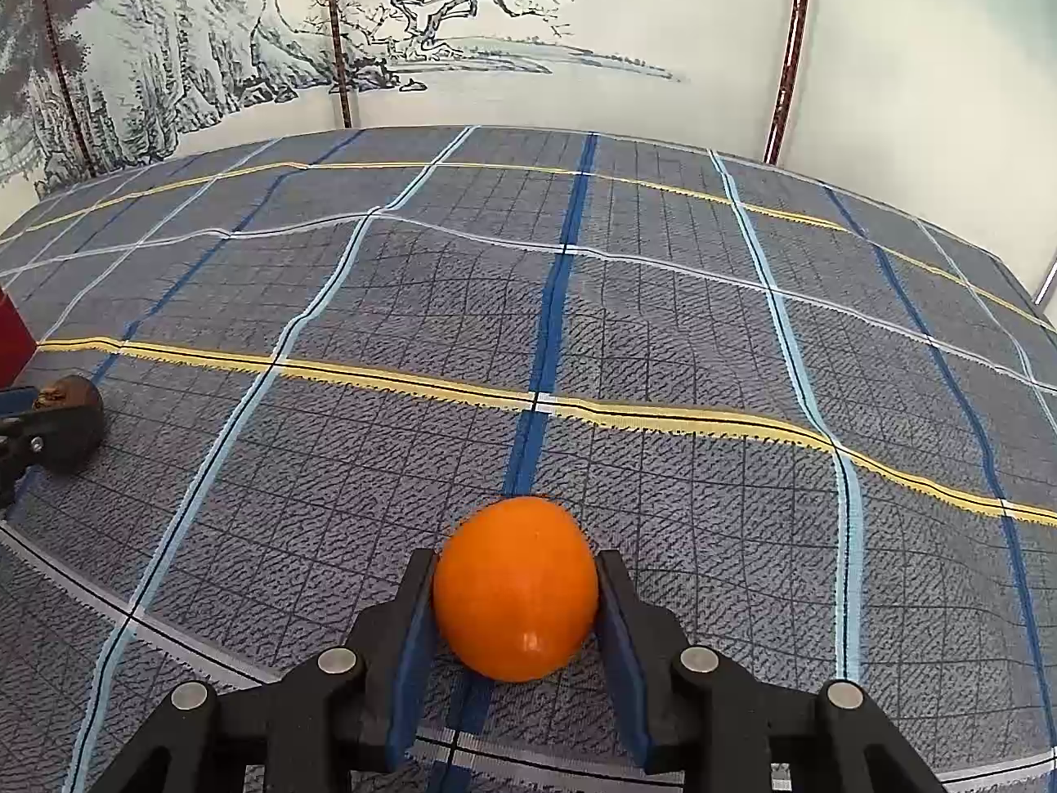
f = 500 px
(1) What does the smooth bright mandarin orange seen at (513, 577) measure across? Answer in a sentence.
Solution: Side to side, the width of the smooth bright mandarin orange seen at (513, 577) is about 0.034 m.
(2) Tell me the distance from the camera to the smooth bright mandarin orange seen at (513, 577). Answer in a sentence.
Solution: Seen from the camera, the smooth bright mandarin orange seen at (513, 577) lies at a depth of 0.095 m.
